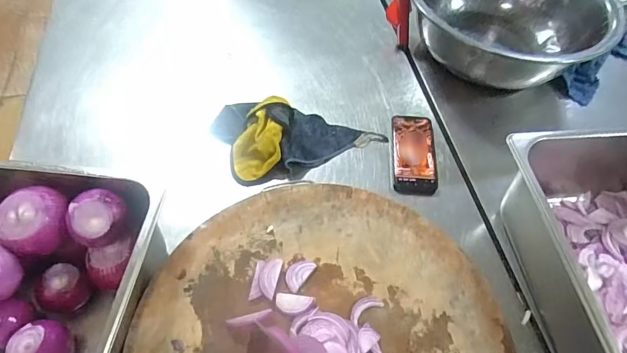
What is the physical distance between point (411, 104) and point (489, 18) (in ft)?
1.274

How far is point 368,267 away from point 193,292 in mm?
236

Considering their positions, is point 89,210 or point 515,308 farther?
point 515,308

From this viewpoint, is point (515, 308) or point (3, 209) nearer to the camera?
point (3, 209)

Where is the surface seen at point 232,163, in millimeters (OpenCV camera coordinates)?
(-147, -23, 760)

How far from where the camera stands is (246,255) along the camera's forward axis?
0.579 meters

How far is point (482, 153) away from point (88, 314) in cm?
71.1

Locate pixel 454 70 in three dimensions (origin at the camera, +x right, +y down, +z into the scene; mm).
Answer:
(301, -225, 894)

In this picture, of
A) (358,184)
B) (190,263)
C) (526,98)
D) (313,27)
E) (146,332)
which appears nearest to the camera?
(146,332)

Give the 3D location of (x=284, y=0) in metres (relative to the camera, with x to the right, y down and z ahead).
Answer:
(-0.075, -0.457, 1.095)

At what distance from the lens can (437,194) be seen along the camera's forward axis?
73.1 cm

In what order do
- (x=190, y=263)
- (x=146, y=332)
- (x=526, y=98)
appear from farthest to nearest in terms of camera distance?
(x=526, y=98), (x=190, y=263), (x=146, y=332)

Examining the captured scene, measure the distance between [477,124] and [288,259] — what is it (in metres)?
0.504

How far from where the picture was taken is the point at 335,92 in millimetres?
878

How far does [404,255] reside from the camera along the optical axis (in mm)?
584

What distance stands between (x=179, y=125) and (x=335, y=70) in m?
0.354

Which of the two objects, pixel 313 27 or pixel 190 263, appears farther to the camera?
pixel 313 27

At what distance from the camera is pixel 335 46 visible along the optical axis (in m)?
0.977

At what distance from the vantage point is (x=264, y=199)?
632mm

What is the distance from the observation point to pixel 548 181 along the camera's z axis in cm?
74.4

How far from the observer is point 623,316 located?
20.47 inches

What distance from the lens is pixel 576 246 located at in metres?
0.639

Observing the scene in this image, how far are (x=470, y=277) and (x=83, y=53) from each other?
36.54 inches
